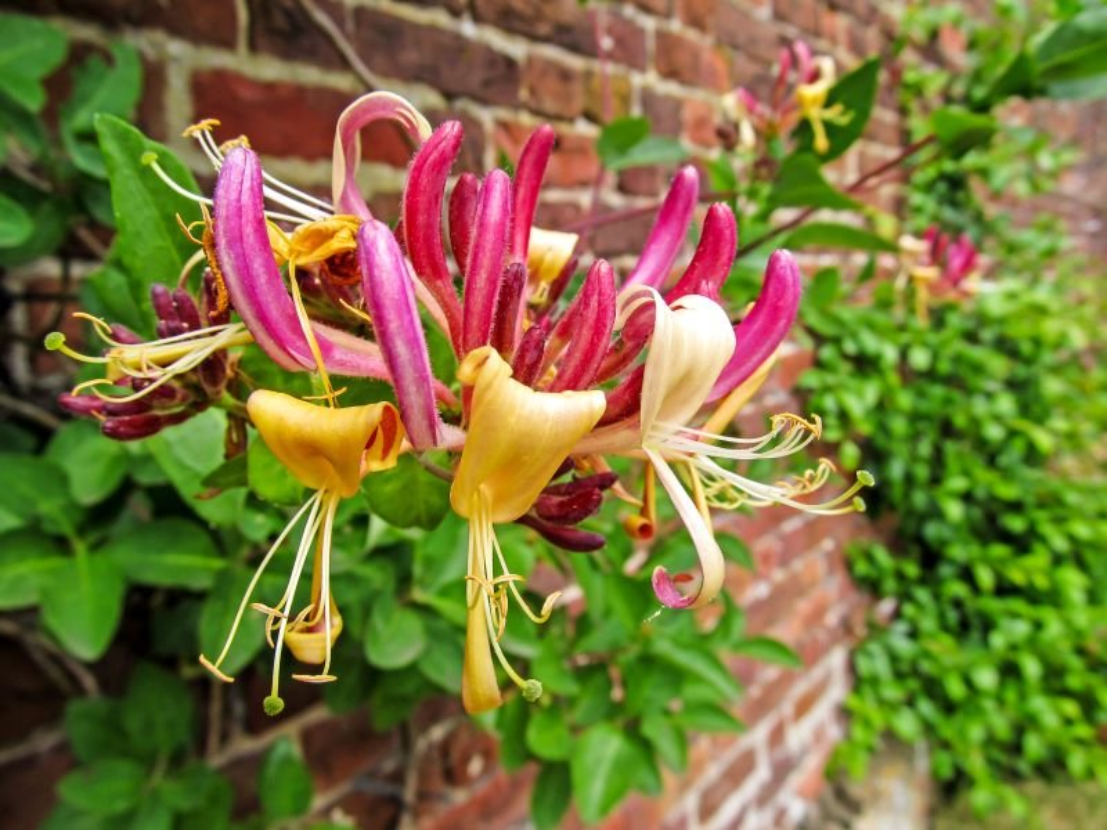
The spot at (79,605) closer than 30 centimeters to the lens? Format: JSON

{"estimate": true}

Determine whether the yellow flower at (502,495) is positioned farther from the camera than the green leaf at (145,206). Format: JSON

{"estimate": false}

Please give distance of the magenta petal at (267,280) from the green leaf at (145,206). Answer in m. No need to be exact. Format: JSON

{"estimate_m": 0.04}

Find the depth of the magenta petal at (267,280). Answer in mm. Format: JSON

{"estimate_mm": 130}

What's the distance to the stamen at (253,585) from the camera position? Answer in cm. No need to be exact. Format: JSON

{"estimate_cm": 14}

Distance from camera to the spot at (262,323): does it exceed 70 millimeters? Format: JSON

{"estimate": true}

